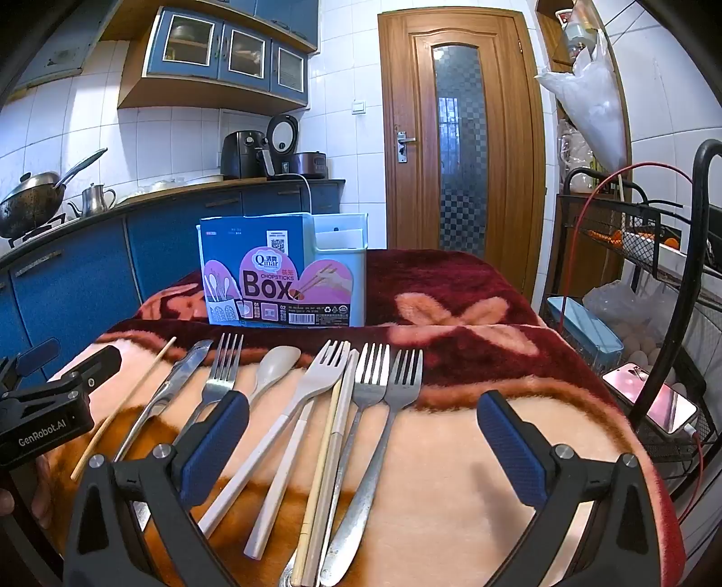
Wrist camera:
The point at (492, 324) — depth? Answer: ~26.8 centimeters.
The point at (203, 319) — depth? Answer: ~33.0 centimeters.
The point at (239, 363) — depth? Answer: ~21.2 centimeters.
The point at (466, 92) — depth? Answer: ~100.6 centimeters.
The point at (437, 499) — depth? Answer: ~10.7 centimeters.
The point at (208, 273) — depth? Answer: ~26.3 centimeters.
